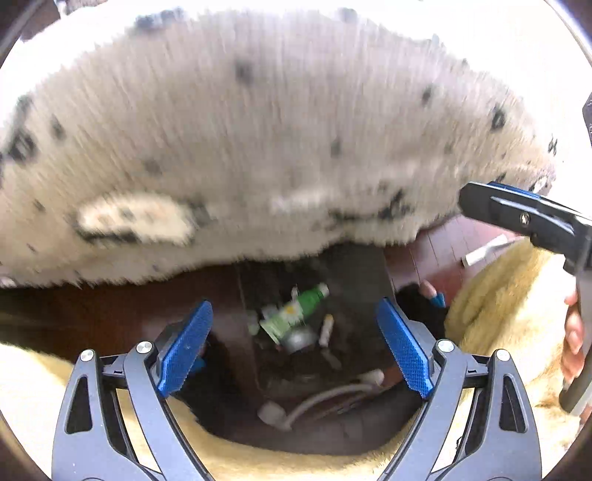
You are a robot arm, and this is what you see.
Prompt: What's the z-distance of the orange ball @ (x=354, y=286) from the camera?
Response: I don't see an orange ball.

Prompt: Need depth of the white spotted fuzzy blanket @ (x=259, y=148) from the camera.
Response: 106 mm

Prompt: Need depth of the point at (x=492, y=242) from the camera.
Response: 671 mm

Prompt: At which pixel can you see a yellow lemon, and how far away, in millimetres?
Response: I don't see a yellow lemon.

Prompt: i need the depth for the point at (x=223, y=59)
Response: 68 mm

